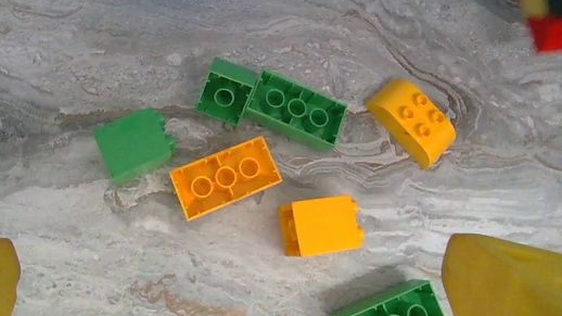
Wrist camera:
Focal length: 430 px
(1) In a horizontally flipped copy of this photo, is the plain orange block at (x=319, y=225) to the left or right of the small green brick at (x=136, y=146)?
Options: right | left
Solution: left
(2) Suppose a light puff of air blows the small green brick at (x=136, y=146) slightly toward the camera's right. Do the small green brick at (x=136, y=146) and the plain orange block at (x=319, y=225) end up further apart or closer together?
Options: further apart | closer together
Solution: closer together
